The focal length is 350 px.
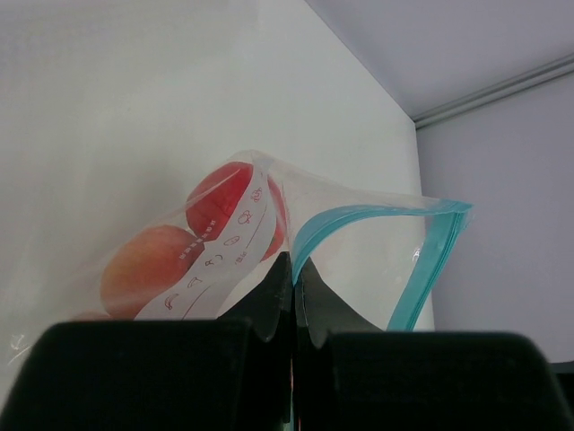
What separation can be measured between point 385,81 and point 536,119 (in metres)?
0.315

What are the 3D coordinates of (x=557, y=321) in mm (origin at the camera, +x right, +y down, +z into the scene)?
(459, 183, 598)

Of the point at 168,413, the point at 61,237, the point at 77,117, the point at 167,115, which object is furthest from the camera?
the point at 167,115

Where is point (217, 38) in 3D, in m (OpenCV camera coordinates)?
(-0.086, -0.205, 0.402)

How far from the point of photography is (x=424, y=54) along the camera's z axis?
684mm

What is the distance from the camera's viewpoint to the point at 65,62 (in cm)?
26.7

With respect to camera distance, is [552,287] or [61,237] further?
[552,287]

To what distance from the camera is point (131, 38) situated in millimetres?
316

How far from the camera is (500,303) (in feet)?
2.167

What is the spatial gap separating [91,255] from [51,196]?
0.049 m

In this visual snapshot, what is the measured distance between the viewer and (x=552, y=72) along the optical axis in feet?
2.264

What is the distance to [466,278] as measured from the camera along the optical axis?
712 mm

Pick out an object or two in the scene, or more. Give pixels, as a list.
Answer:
- orange-peach fruit (148, 266)

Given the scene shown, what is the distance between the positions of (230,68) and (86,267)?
272 mm

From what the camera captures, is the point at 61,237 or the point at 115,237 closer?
the point at 61,237

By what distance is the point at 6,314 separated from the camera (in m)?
0.209

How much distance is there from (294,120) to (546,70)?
1.883 ft

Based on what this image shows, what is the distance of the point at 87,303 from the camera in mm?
243
